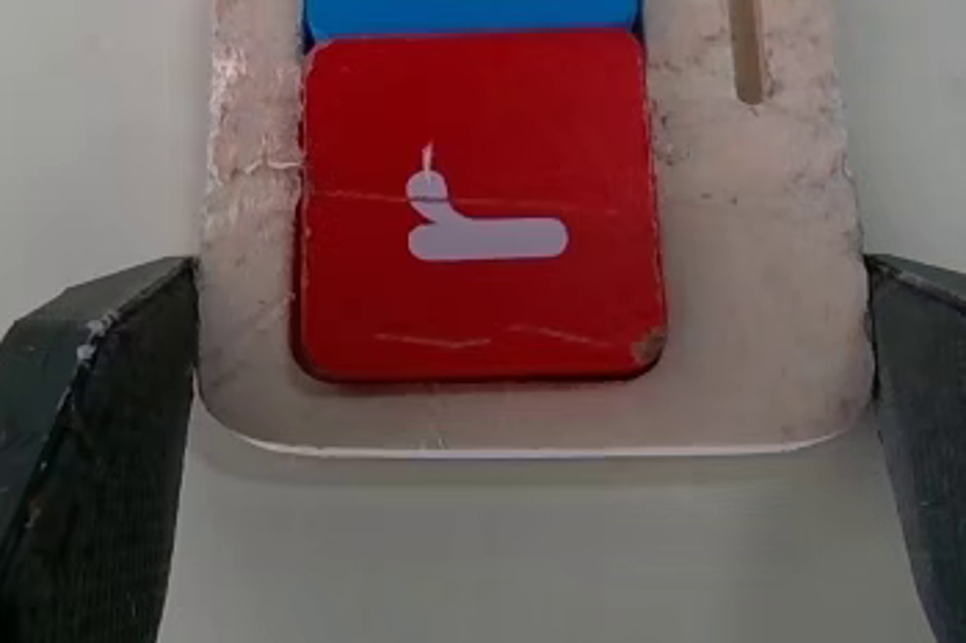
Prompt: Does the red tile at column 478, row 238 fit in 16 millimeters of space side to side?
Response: No

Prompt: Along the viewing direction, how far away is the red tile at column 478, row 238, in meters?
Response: About 0.092 meters

